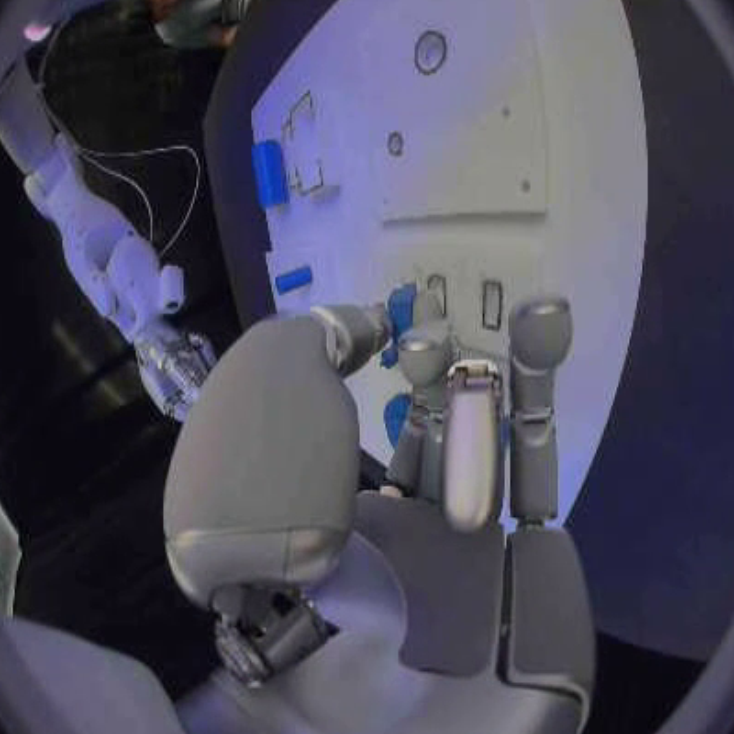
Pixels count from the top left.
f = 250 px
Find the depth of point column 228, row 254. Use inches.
19.7 in, roughly.

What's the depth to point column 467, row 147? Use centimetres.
That's 10.5 cm.

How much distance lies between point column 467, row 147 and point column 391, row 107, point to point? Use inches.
Roughly 2.3 in in a straight line.

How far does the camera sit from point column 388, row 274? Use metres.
Depth: 0.183 m.

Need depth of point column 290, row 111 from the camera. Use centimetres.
It's roughly 17.2 cm from the lens.

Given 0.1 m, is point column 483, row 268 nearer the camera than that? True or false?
false

